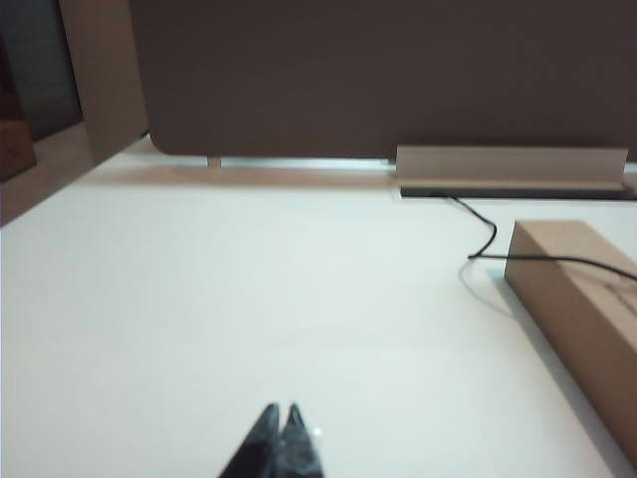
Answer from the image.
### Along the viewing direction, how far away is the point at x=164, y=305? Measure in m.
The camera is separated from the point at x=164, y=305 by 0.418 metres.

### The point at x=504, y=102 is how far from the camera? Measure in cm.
The depth of the point at x=504, y=102 is 73.9 centimetres.

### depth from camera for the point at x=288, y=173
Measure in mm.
The range from the camera to the point at x=288, y=173 is 778 millimetres.

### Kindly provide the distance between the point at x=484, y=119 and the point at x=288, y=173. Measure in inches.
The Euclidean distance from the point at x=484, y=119 to the point at x=288, y=173 measures 13.4 inches.

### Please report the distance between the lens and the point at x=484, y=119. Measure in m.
Looking through the camera, the point at x=484, y=119 is about 0.754 metres away.

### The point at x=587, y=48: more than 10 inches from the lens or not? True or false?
true

